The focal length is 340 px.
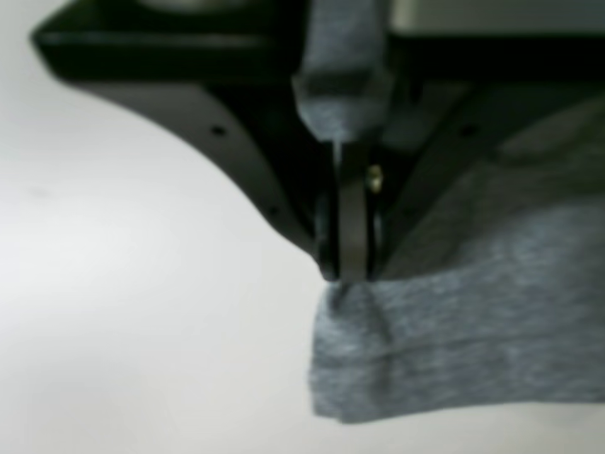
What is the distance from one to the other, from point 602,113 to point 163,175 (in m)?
0.158

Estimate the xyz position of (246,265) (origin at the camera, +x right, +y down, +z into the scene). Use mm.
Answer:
(-20, 14, 124)

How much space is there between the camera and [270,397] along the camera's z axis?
0.120 m

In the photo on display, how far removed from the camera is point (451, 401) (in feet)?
0.374

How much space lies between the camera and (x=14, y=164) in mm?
130

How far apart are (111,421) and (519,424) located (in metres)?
0.140

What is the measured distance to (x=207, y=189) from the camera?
12.7 cm

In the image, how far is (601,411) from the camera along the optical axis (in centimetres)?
11.4

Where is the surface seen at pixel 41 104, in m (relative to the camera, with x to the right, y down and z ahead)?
(-0.091, -0.043, 0.132)

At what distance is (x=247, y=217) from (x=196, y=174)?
24mm

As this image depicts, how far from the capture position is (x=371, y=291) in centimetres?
11.7

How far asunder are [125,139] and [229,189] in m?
0.040

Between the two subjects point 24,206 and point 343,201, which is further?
point 24,206

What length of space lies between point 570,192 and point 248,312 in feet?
0.400

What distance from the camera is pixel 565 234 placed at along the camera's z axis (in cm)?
11.1

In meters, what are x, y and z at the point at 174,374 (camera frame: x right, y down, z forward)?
(-0.043, 0.050, 0.122)

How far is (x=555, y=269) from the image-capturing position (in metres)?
0.111

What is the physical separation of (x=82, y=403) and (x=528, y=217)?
0.540 feet

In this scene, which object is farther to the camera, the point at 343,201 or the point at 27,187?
the point at 27,187

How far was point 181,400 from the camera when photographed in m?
0.121
